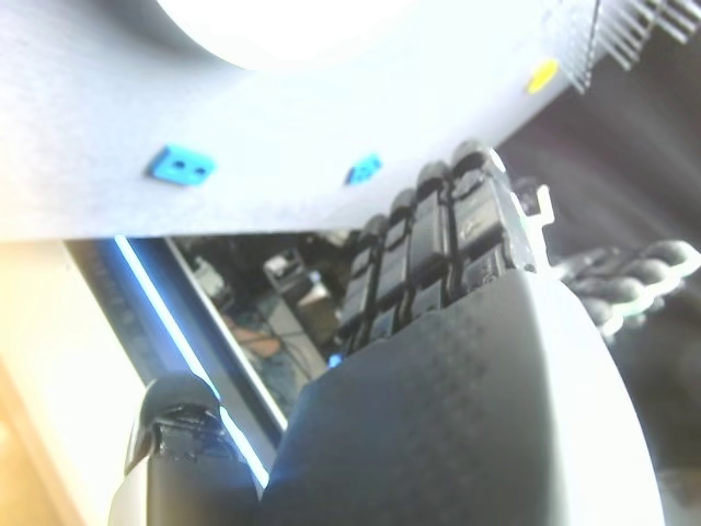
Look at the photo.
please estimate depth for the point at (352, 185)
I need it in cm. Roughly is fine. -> 50
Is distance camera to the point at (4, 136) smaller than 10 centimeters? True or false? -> False.
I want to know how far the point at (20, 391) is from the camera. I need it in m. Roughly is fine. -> 0.42
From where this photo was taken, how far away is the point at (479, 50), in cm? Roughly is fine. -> 40
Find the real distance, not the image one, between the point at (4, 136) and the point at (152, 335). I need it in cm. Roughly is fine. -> 35
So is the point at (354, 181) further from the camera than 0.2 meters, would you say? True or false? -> True.
